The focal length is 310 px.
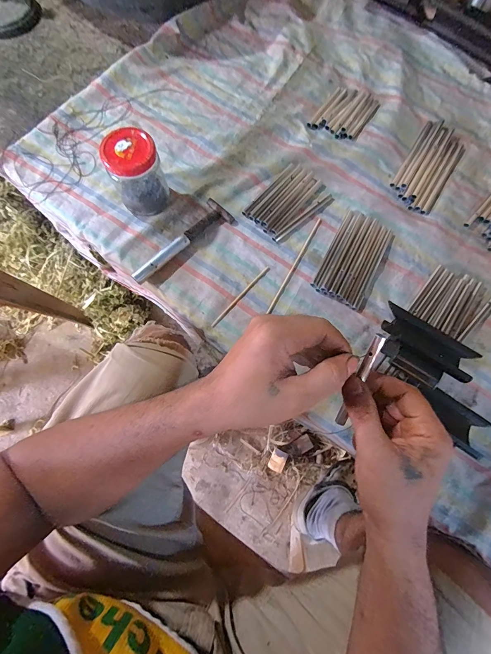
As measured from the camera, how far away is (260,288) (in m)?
0.425

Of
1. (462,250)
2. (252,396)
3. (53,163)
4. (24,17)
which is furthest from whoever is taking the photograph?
(24,17)

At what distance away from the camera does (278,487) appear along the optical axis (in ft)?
2.782

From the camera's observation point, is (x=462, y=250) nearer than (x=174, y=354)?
No

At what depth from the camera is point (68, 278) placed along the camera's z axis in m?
0.877

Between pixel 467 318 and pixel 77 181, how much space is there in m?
0.579

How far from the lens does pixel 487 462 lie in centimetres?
36.3

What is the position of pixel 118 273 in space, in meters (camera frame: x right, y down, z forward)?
(-0.231, -0.098, 0.569)

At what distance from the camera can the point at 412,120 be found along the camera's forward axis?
1.568 ft

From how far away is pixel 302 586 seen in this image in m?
0.390

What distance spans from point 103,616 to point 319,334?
0.291 meters

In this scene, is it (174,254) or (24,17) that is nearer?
(174,254)

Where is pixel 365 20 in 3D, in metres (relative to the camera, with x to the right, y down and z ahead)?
(0.205, -0.526, 0.536)

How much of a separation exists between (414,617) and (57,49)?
0.857 meters

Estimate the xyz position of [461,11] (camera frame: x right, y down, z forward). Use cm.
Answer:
(34.0, -49.7, 49.3)

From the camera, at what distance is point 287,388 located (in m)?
0.222

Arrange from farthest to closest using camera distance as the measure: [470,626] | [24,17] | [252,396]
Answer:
1. [24,17]
2. [470,626]
3. [252,396]

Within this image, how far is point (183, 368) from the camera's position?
0.367 metres

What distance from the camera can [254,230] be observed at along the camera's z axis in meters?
0.444

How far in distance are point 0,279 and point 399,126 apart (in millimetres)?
793

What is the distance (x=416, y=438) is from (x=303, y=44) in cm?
62.1

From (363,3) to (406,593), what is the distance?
0.824m

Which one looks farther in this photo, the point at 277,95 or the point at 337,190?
the point at 277,95
